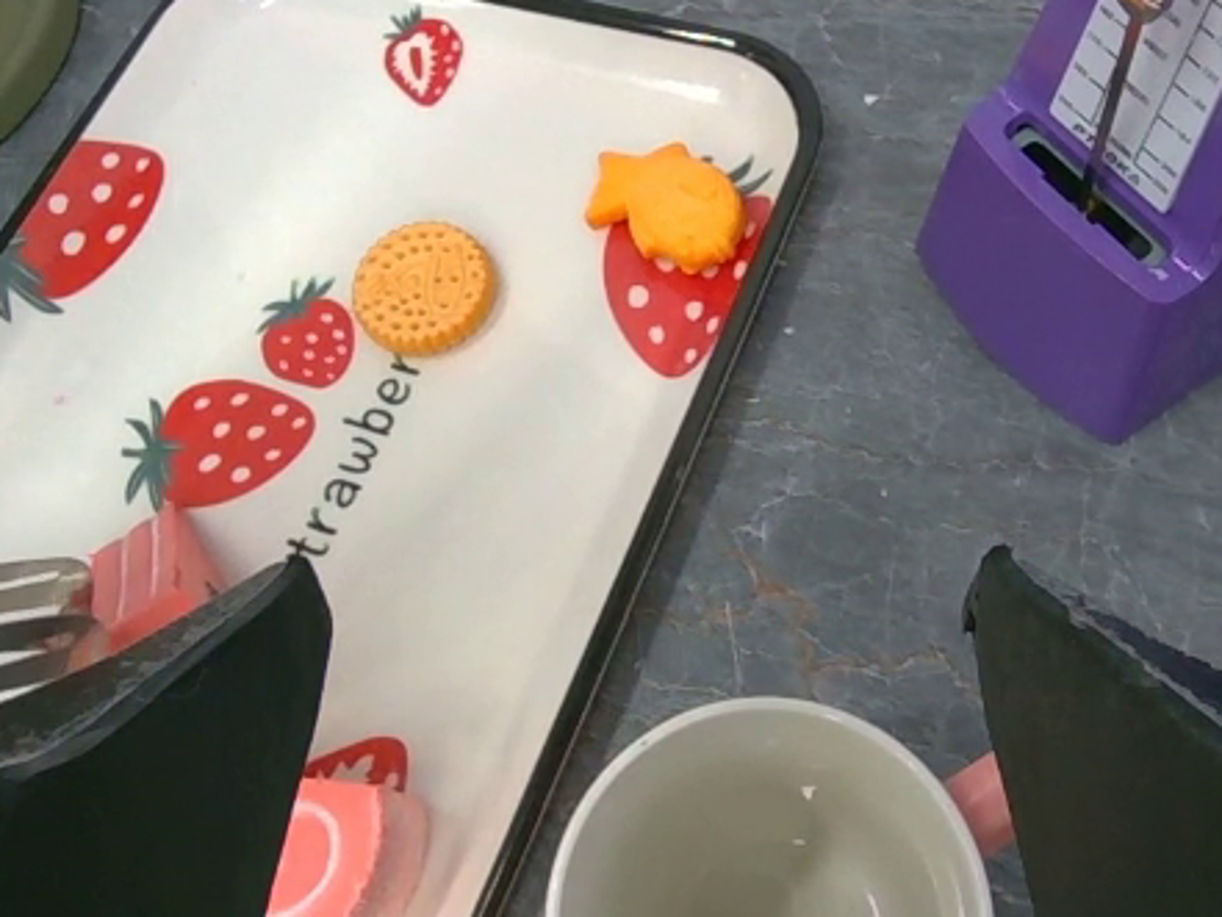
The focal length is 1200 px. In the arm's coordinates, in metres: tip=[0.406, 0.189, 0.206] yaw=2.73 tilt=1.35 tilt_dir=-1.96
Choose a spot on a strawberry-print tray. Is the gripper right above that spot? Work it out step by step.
Strawberry-print tray: pixel (350, 98)
Spot straight below the gripper: (705, 756)
Error right in the image ≈ -0.135 m
Error up in the image ≈ 0.265 m
Image right, in the arm's axes = (cos(yaw), sin(yaw)) = (cos(2.73), sin(2.73)) = (-0.916, 0.400)
Image up, in the arm's axes = (-sin(yaw), cos(yaw)) = (-0.400, -0.916)
Move = error right × image right + error up × image up = -0.135 × (-0.916, 0.400) + 0.265 × (-0.400, -0.916) = (0.018, -0.297) m
Target = tip + move = (0.406, 0.189) + (0.018, -0.297) = (0.424, -0.108) m
Distance to move = √(0.018² + (-0.297)²) = 0.298 m
Lined up (within 0.02 m)? 0.298 ≥ 0.02, so no
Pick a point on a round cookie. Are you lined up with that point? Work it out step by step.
Round cookie: pixel (425, 278)
Spot straight below the gripper: (705, 756)
Error right in the image ≈ -0.097 m
Error up in the image ≈ 0.176 m
Image right, in the arm's axes = (cos(yaw), sin(yaw)) = (cos(2.73), sin(2.73)) = (-0.916, 0.400)
Image up, in the arm's axes = (-sin(yaw), cos(yaw)) = (-0.400, -0.916)
Move = error right × image right + error up × image up = -0.097 × (-0.916, 0.400) + 0.176 × (-0.400, -0.916) = (0.018, -0.200) m
Target = tip + move = (0.406, 0.189) + (0.018, -0.200) = (0.424, -0.011) m
Distance to move = √(0.018² + (-0.200)²) = 0.201 m
Lined up (within 0.02 m)? 0.201 ≥ 0.02, so no
